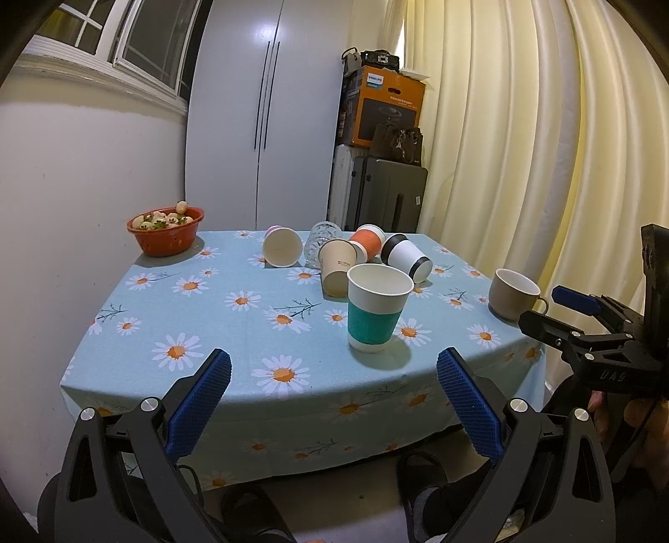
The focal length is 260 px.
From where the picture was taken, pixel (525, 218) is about 78.5 centimetres away.
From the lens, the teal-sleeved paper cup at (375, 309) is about 26.8 centimetres away.
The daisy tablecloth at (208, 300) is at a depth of 35.6 centimetres.
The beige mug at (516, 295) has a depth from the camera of 36.2 centimetres.
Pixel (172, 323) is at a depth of 29.5 centimetres.
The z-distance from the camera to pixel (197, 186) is 146.2 centimetres.
